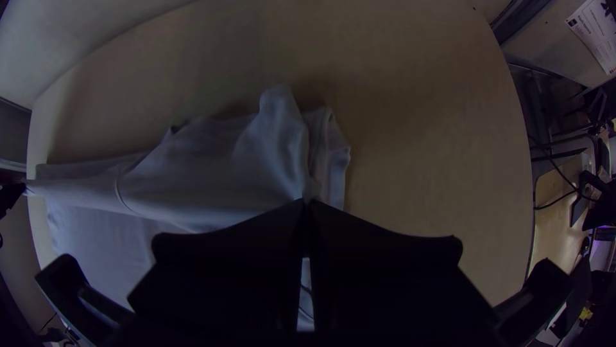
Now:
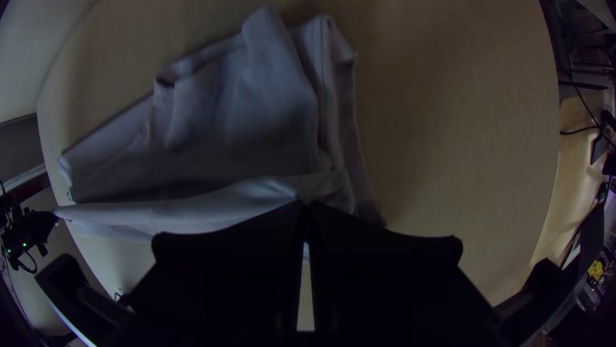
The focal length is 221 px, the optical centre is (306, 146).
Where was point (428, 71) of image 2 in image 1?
[410, 174]
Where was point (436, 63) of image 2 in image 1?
[418, 167]
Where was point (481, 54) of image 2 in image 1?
[459, 154]
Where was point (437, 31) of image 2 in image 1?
[422, 137]
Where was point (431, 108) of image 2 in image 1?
[411, 207]
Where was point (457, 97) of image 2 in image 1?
[434, 195]
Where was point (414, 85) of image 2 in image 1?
[397, 187]
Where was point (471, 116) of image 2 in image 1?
[447, 211]
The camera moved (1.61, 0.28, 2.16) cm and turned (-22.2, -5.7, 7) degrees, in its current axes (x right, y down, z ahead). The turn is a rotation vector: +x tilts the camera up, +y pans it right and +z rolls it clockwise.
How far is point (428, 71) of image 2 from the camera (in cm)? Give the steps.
Same point in image 1: (410, 174)
Lens distortion: too large to triangulate
Depth ~ 16.2 cm
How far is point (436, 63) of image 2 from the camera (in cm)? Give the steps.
Same point in image 1: (418, 167)
Lens distortion: too large to triangulate
Depth ~ 16.0 cm
